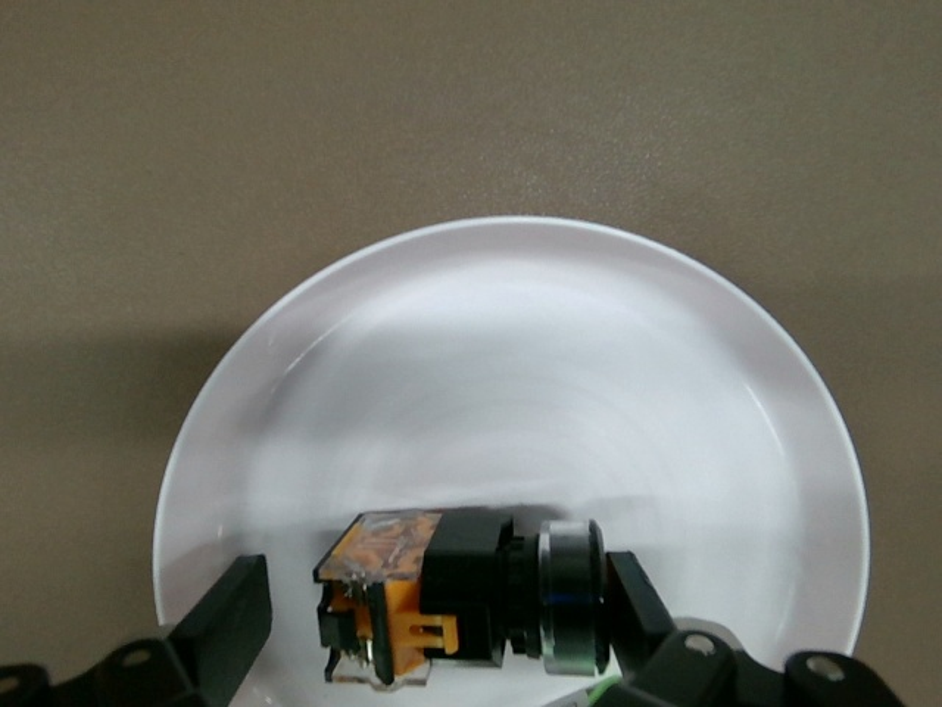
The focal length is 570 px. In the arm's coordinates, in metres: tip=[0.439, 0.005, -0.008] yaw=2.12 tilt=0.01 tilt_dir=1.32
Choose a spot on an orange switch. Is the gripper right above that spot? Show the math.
Orange switch: pixel (443, 588)
Spot straight below the gripper: (436, 563)
Error right in the image ≈ 0.004 m
Error up in the image ≈ 0.012 m, after correcting for the viewing angle (in raw pixels, the point is below the landing spot)
Image right, in the arm's axes = (cos(yaw), sin(yaw)) = (cos(2.12), sin(2.12)) = (-0.522, 0.853)
Image up, in the arm's axes = (-sin(yaw), cos(yaw)) = (-0.853, -0.522)
Move = error right × image right + error up × image up = 0.004 × (-0.522, 0.853) + 0.012 × (-0.853, -0.522) = (-0.012, -0.003) m
Goal = tip + move = (0.439, 0.005) + (-0.012, -0.003) = (0.427, 0.002) m
Distance to move = √((-0.012)² + (-0.003)²) = 0.012 m
Lined up (within 0.02 m)? 0.012 < 0.02, so yes
